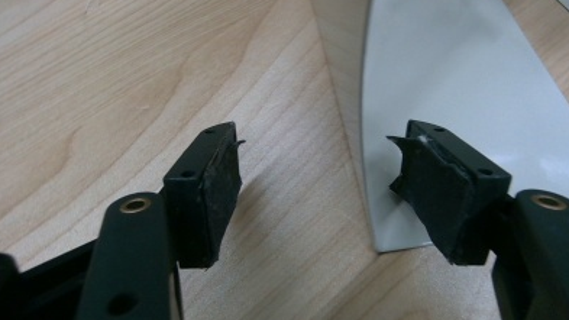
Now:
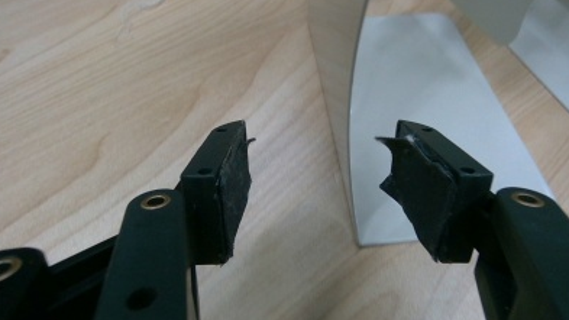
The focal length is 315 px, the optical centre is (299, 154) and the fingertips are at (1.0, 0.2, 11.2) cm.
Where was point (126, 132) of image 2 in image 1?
[100, 125]
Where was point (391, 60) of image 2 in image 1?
[410, 21]
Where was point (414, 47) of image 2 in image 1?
[437, 2]
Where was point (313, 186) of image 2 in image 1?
[319, 179]
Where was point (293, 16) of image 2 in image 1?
out of view
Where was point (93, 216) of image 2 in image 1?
[64, 227]
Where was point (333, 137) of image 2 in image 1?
[341, 118]
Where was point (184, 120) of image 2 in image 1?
[165, 107]
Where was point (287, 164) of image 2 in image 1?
[288, 154]
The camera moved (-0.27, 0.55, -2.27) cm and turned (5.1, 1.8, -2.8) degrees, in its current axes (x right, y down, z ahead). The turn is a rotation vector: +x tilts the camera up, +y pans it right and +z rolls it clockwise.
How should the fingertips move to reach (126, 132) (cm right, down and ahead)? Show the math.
In image 1: (100, 125)
Lens distortion: small
Without the rotation = (100, 125) rotated by (-5.1, -1.8, 2.8) degrees = (88, 143)
Disparity in x = 88 - 126 = -38 px
Pixels from centre = 88 - 299 = -211 px
Depth = (focal length * move right - pixels from centre * move ahead) / disparity = (315 * (-0.27) - (-211) * (-2.27)) / (-38) = (-85.05 - 478.97) / (-38) = -564.02 / (-38) = 14.8 cm
Right of the camera = (x - centre x) * depth / focal length = (126 - 299) * 14.8 / 315 = -8.1 cm
Down from the camera = (y - centre y) * depth / focal length = (132 - 154) * 14.8 / 315 = -1.0 cm
Offset = (right, down, depth) - fingertips = (-8.1, -1.0, 14.8) - (1.0, 0.2, 11.2) = (-9.1, -1.2, 3.6) cm
Between the fingers? no
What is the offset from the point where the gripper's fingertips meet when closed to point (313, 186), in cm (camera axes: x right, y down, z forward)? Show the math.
In image 1: (319, 179)
Lens distortion: small
Without the rotation = (319, 179) rotated by (-5.1, -1.8, 2.8) degrees = (307, 208)
Disparity in y = 208 - 186 = 22 px
Pixels from centre = 208 - 154 = 54 px
Depth = (focal length * move down - pixels from centre * move ahead) / disparity = (315 * 0.55 - 54 * (-2.27)) / 22 = (173.25 - (-122.58)) / 22 = 295.83 / 22 = 13.4 cm
Right of the camera = (x - centre x) * depth / focal length = (313 - 299) * 13.4 / 315 = 0.6 cm
Down from the camera = (y - centre y) * depth / focal length = (186 - 154) * 13.4 / 315 = 1.4 cm
Offset = (right, down, depth) - fingertips = (0.6, 1.4, 13.4) - (1.0, 0.2, 11.2) = (-0.4, 1.2, 2.2) cm
Between the fingers? no
